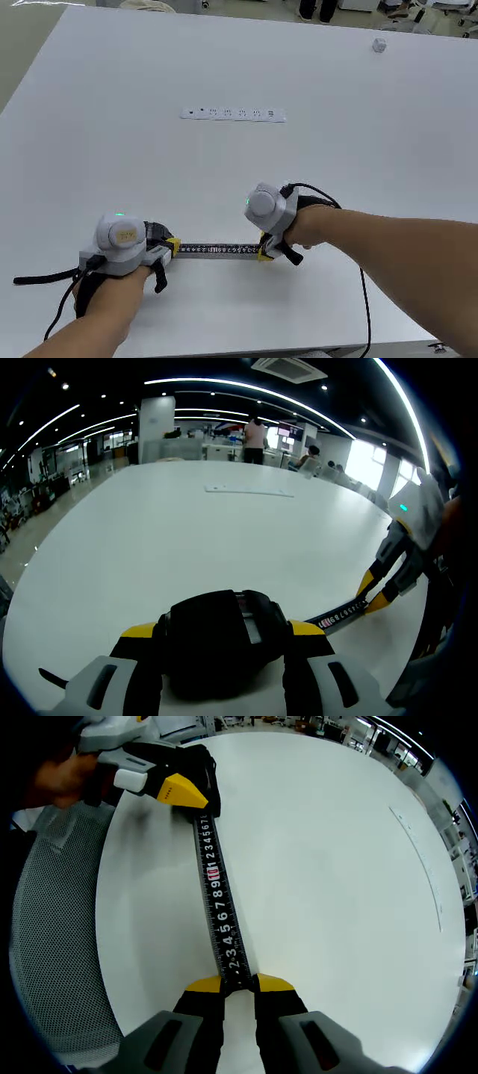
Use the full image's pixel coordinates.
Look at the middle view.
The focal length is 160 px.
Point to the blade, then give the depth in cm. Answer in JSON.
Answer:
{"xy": [340, 617], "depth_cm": 14.5}

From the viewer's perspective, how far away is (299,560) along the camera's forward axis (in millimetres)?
239

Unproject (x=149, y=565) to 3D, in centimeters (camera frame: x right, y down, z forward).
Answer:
(-10.8, 2.6, 19.3)

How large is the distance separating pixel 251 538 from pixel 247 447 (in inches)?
114.59

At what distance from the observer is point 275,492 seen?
51.4 cm

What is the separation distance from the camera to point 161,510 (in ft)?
1.034

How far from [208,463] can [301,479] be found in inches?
22.40

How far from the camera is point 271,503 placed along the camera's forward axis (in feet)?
1.360

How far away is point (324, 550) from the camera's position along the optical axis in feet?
0.888

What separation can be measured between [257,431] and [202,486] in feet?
8.872

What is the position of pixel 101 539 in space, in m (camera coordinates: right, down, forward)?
(-0.231, -0.013, 0.217)

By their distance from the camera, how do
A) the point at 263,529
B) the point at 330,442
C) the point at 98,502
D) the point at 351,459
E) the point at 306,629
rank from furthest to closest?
the point at 330,442 > the point at 351,459 > the point at 98,502 > the point at 263,529 > the point at 306,629

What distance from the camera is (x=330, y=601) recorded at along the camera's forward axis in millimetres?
178

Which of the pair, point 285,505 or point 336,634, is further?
point 285,505

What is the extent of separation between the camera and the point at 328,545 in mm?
288

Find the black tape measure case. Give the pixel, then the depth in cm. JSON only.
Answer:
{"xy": [220, 637], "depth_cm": 6.3}

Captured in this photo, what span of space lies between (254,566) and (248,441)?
299.1 centimetres

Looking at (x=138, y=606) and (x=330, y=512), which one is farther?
(x=330, y=512)

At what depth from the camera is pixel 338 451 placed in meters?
3.942
